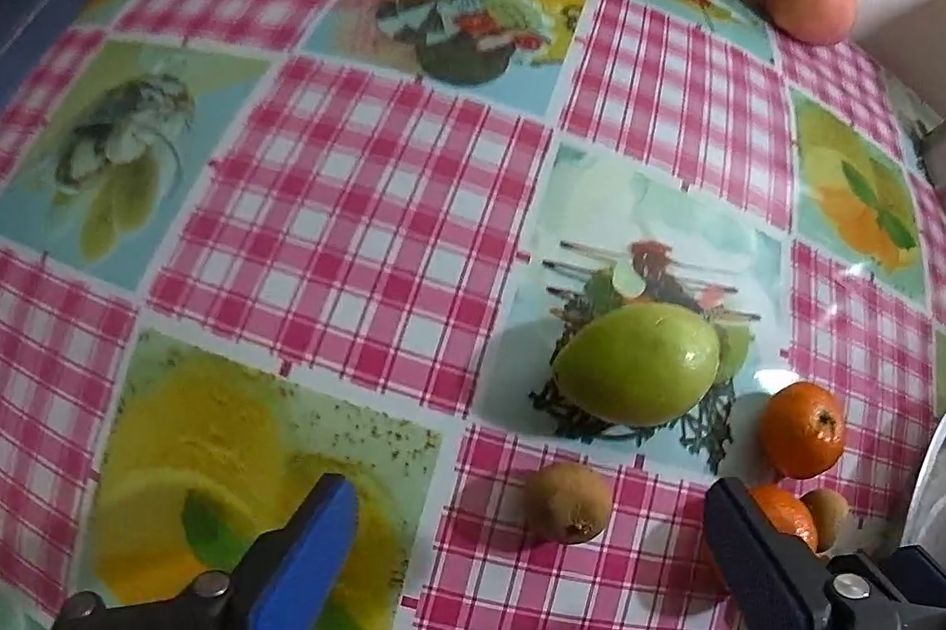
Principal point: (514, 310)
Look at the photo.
Using a camera-centered coordinate system with x right, y down, z forward, where is the small kiwi, in cm?
(1.2, 4.7, 14.2)
